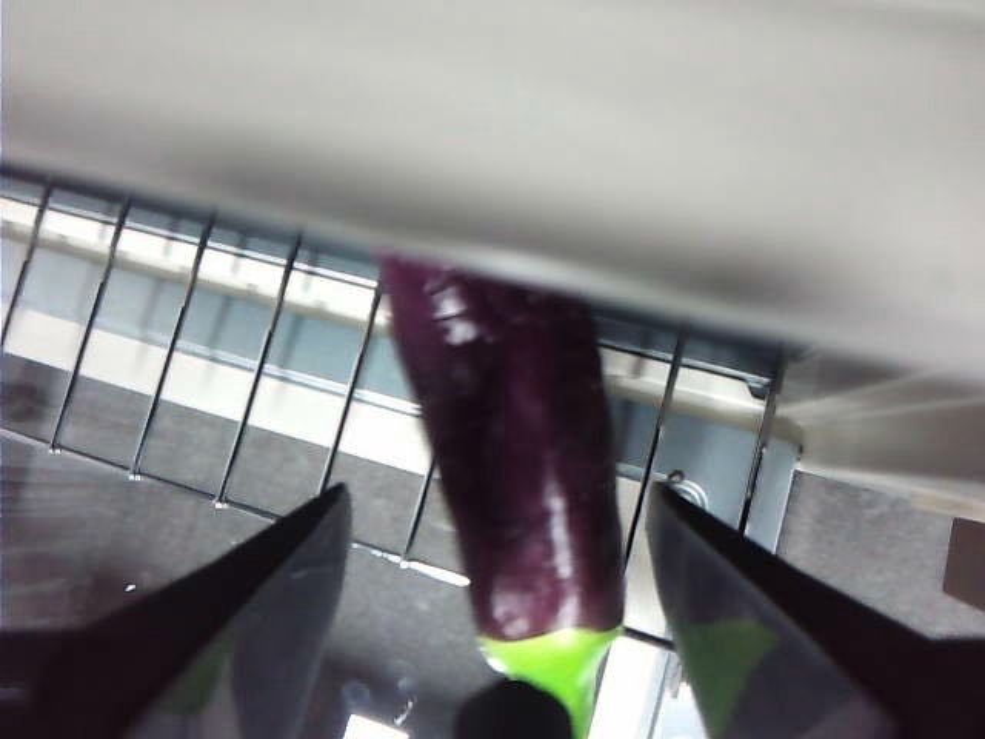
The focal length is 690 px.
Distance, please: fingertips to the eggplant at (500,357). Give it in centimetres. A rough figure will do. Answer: 3
